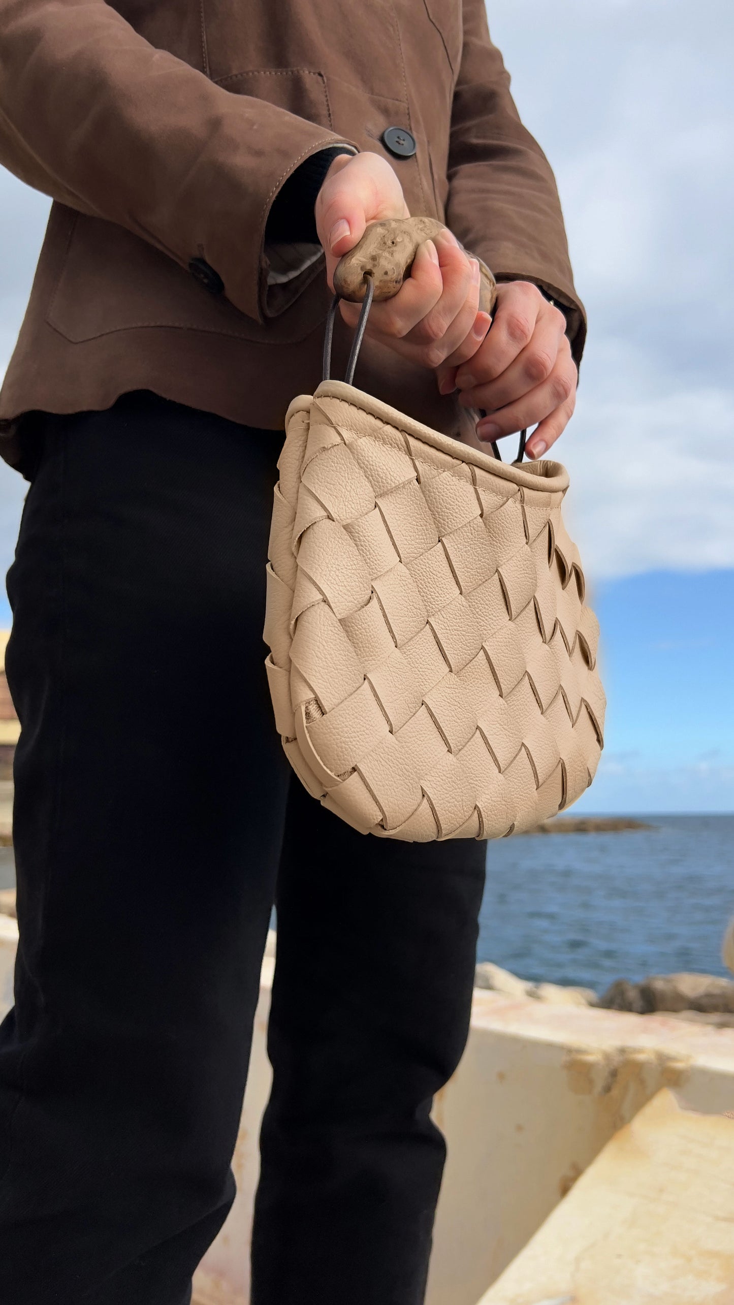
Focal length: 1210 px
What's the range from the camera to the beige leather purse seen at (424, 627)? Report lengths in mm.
659 mm or so.
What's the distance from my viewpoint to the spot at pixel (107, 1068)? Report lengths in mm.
Depth: 660 mm.
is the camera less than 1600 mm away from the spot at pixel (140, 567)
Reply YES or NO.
YES
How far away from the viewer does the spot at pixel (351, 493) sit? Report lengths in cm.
Approximately 63.2 cm.
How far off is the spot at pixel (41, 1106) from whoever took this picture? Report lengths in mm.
About 658 mm from the camera.
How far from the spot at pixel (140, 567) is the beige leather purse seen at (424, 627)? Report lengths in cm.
16.4 cm
